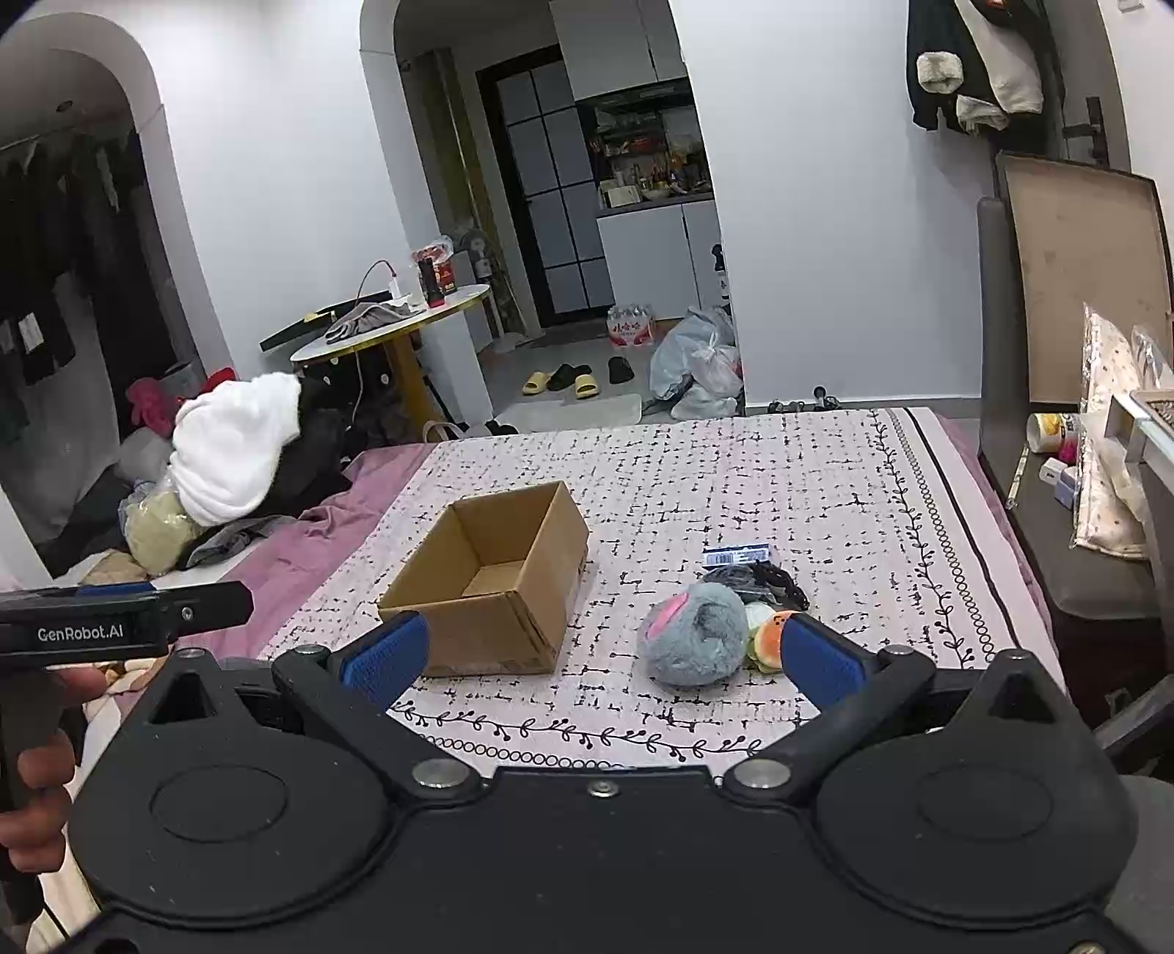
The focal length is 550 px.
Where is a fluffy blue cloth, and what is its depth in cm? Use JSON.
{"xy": [698, 647], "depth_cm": 42.0}
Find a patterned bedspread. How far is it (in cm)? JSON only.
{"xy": [870, 505], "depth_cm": 61.1}
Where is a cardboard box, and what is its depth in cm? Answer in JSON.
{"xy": [491, 577], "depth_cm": 64.6}
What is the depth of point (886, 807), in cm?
4.6
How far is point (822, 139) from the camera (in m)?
1.29
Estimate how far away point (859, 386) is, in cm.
167.3
